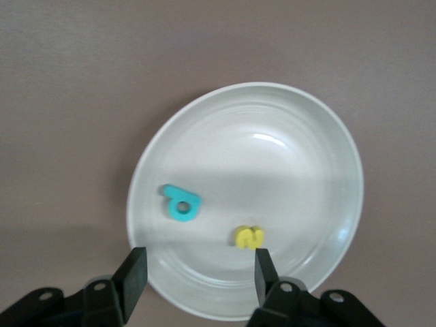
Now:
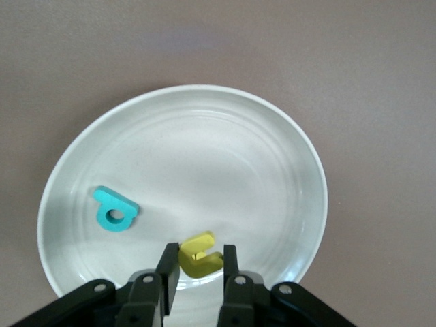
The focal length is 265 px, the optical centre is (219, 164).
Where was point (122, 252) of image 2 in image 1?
[191, 240]
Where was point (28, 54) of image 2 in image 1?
[102, 87]
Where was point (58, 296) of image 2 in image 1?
[150, 280]
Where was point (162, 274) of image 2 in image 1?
on the gripper
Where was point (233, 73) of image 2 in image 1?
[259, 72]
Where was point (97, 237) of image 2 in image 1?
[170, 229]
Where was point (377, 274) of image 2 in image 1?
[420, 234]
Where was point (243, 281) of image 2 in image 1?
on the gripper
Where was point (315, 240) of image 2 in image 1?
[355, 204]
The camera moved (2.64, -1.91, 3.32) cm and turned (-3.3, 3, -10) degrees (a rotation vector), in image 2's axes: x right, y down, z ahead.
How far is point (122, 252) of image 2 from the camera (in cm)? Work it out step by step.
In image 1: (191, 240)
Lens distortion: small
Corrected for the turn = (191, 240) rotated by (3.3, -3, 10) degrees = (166, 217)
Shift in x = 166 - 122 = 44 px
Pixels from centre = 166 - 219 = -53 px
Depth = (focal length × move right - pixels from centre × move ahead) / shift = (265 × 2.64 - (-53) × 3.32) / 44 = (699.6 - (-175.96)) / 44 = 875.56 / 44 = 19.9 cm
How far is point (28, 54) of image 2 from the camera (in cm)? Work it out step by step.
In image 1: (102, 87)
Lens distortion: small
Corrected for the turn = (102, 87) rotated by (3.3, -3, 10) degrees = (100, 47)
Shift in x = 100 - 28 = 72 px
Pixels from centre = 100 - 219 = -119 px
Depth = (focal length × move right - pixels from centre × move ahead) / shift = (265 × 2.64 - (-119) × 3.32) / 72 = (699.6 - (-395.08)) / 72 = 1094.68 / 72 = 15.2 cm
